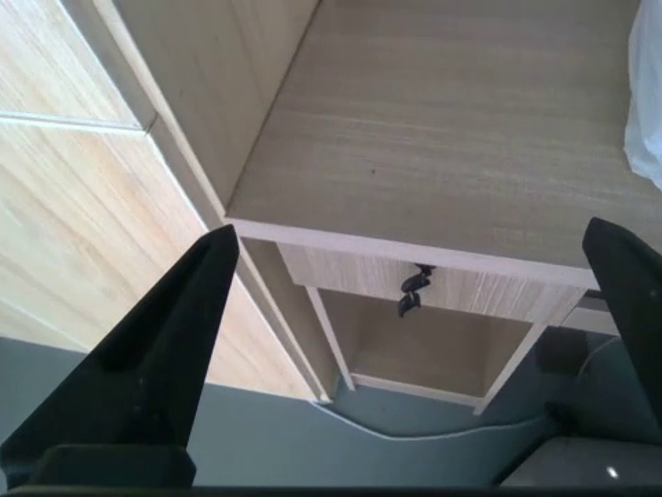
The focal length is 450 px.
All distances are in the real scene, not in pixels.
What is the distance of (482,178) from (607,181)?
0.11 m

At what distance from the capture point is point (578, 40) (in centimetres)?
47.4

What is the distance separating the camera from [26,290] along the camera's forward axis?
63.7 centimetres

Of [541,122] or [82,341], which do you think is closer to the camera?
[541,122]

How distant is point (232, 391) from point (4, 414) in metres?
0.57

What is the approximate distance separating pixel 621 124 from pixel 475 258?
0.21 m

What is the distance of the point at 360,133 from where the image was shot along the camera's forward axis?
16.67 inches

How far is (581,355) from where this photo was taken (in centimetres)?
98.1

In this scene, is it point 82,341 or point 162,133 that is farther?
point 82,341

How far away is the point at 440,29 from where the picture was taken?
48.8 centimetres

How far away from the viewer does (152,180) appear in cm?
34.8

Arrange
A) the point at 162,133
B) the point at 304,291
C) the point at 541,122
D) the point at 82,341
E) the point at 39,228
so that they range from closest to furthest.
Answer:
the point at 162,133 → the point at 541,122 → the point at 39,228 → the point at 304,291 → the point at 82,341

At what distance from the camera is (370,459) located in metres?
0.94

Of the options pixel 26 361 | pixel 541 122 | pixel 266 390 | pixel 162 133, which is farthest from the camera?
pixel 26 361

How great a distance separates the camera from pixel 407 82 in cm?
45.2

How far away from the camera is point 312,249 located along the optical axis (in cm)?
43.7

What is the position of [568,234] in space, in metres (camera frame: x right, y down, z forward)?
(0.192, -0.012, 0.350)

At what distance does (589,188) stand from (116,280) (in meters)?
0.51

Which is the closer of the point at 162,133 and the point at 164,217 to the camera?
the point at 162,133

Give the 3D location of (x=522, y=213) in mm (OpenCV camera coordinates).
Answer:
(159, -29, 365)

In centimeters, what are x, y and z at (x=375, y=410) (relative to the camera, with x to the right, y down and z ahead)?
(10.0, 35.6, 98.3)

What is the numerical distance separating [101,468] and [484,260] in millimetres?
328

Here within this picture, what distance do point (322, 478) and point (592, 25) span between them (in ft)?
2.99
